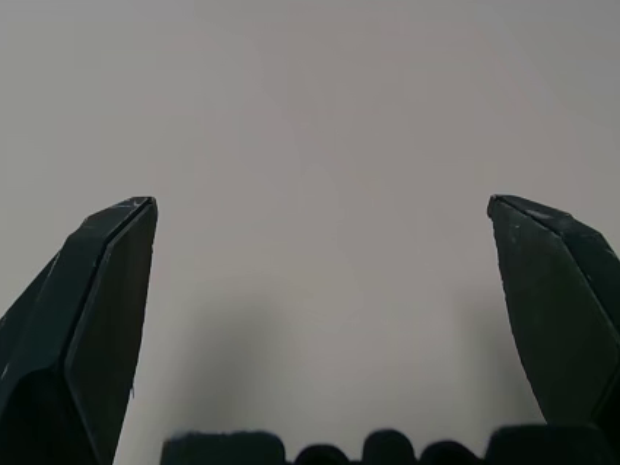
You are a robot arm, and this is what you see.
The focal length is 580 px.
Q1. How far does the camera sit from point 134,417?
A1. roughly 14.7 cm

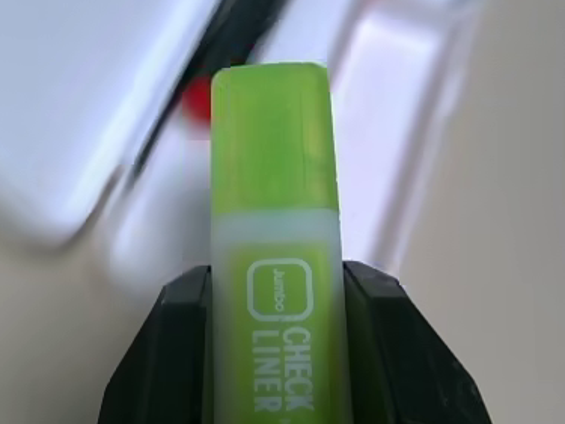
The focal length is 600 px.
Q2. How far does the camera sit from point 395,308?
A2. roughly 10.0 cm

